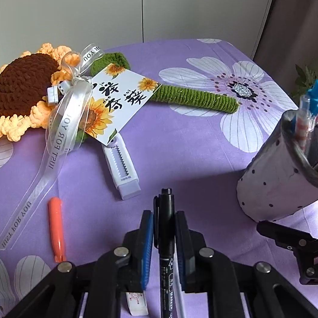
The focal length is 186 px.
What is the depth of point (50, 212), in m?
0.157
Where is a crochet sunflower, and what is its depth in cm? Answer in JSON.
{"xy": [20, 90], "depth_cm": 17.4}
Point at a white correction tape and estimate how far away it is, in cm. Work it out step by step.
Location: (120, 169)
Edge pixels: (109, 171), (132, 162)
Span in pixels = √((132 − 109)² + (171 − 162)²) = 25 px
Actual span ≈ 2.5 cm
Depth = focal length × actual span / span in pixels = 186 × 2.5 / 25 = 18.6 cm
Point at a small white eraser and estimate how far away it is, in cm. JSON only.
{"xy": [137, 303], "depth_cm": 12.5}
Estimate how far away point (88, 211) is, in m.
0.171
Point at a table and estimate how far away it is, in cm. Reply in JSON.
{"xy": [195, 154], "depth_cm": 20.8}
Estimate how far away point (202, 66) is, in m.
0.299
